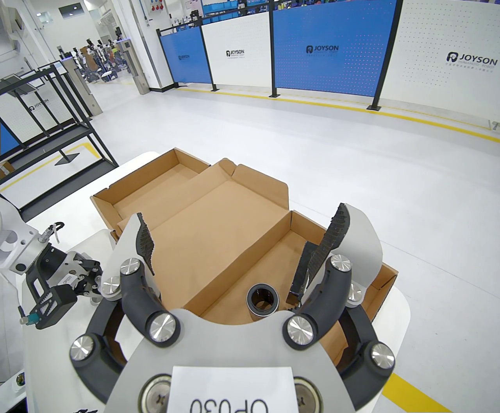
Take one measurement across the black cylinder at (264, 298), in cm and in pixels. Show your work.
Physical size: about 4.8 cm
Edges: (248, 307), (276, 292)
Size in the image = sqrt((276 - 248)^2 + (307 - 292)^2) = 32 px
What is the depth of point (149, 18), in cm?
317.7
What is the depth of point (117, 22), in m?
3.37
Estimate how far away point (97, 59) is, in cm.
396.3
